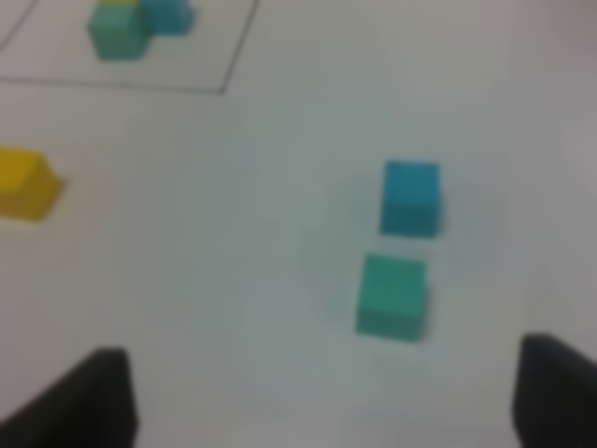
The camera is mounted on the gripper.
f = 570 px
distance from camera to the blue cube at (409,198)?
Estimated at 40.2 centimeters.
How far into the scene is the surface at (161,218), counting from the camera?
Roughly 45.1 centimeters.
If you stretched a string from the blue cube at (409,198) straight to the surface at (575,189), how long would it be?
roughly 15.0 centimeters
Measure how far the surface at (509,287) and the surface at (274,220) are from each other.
Roughly 18.0 centimeters in a straight line.
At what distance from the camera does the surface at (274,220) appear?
Around 44.6 centimeters.
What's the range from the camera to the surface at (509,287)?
Somewhere near 40.1 centimeters.
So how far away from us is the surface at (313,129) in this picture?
50.9 centimeters.
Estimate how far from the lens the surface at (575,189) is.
Estimated at 45.5 centimeters.
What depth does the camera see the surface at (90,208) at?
46.1 centimeters, roughly.
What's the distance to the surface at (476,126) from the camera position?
50.3 centimeters, roughly.
